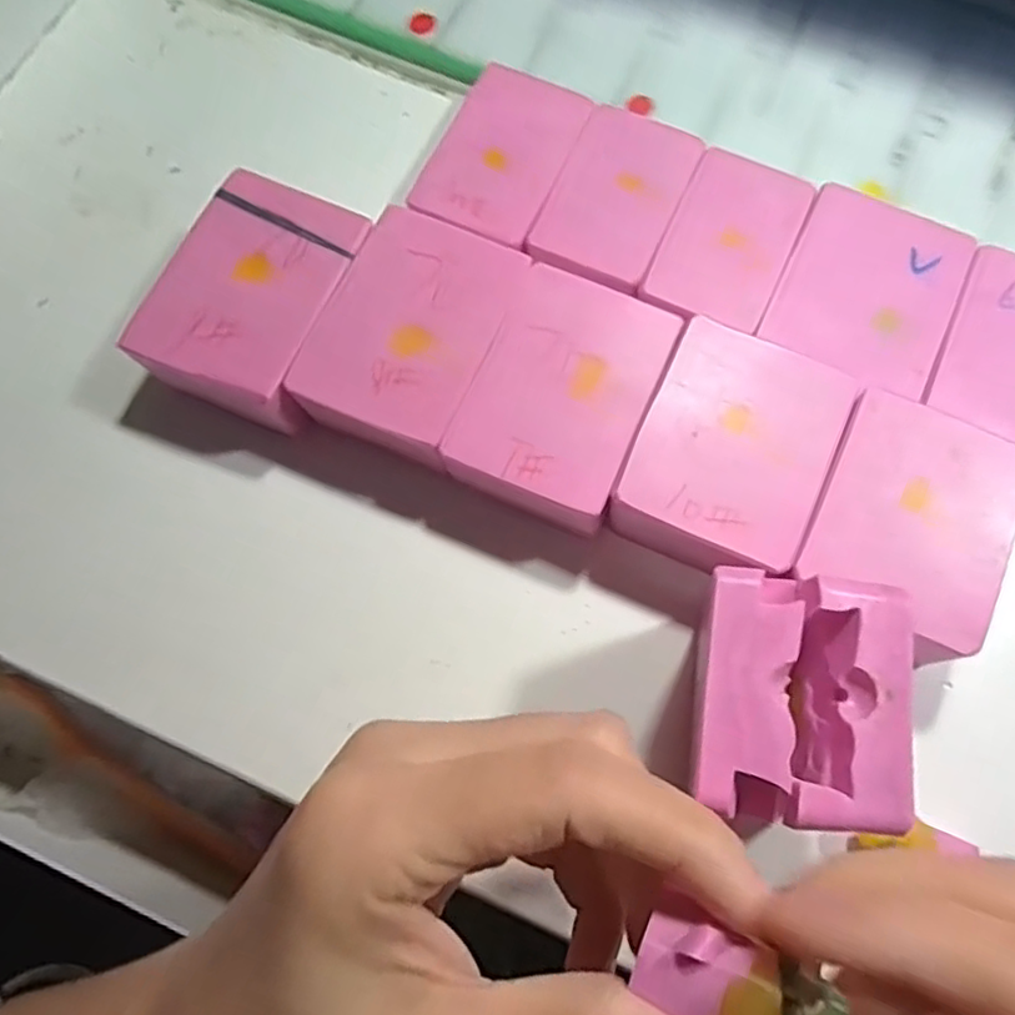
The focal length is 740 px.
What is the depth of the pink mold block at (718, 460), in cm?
22.8
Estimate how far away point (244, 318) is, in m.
0.230
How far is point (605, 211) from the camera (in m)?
0.264
